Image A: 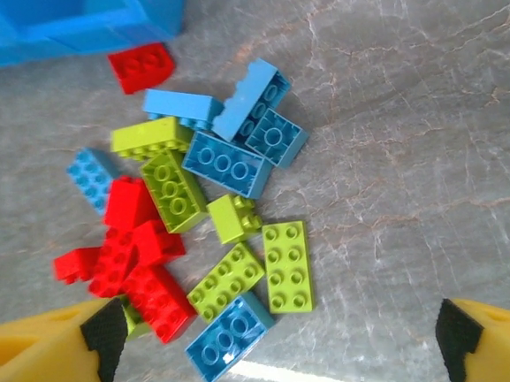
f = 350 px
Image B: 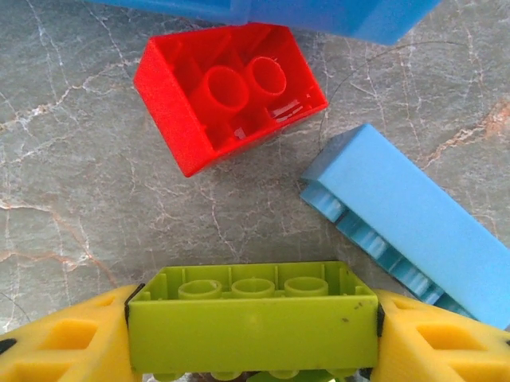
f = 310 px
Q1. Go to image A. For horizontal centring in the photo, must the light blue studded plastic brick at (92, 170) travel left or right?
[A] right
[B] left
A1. [A]

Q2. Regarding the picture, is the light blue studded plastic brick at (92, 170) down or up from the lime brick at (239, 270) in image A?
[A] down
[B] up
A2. [B]

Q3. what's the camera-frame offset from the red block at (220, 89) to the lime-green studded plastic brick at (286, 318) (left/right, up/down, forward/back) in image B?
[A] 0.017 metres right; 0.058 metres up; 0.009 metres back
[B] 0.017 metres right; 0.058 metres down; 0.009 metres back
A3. [B]

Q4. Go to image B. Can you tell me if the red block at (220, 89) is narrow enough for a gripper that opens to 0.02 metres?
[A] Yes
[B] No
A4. [B]

